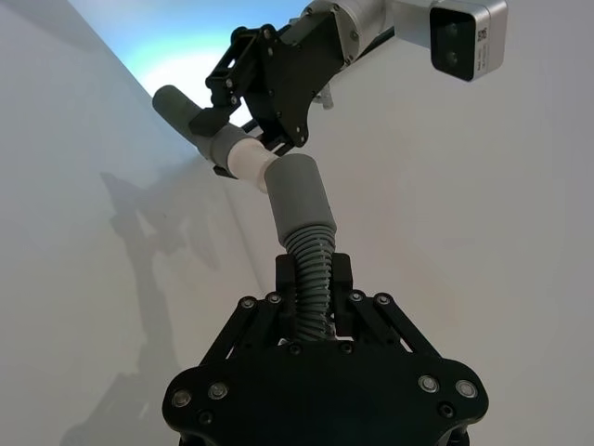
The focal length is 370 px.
What depth would a depth sensor at the camera report for the spot at pixel <369, 162>? No need to be exact. Spell it out.
Seventy centimetres
What depth would a depth sensor at the camera report for the spot at pixel <528, 306>? No need to be exact. Spell it out.
Forty-nine centimetres
What depth would a depth sensor at the camera report for the spot at pixel <29, 381>? No need to be exact. Spell it out.
Eighteen centimetres
What depth would a depth sensor at the camera report for the spot at pixel <445, 225>? No need to be exact. Spell it out.
Fifty-nine centimetres
What depth would a depth sensor at the camera report for the spot at pixel <428, 390>? No need to be exact. Spell it out.
Eleven centimetres
What depth would a depth sensor at the camera report for the spot at pixel <318, 60>? No need to be exact. Spell it out.
Thirty-one centimetres
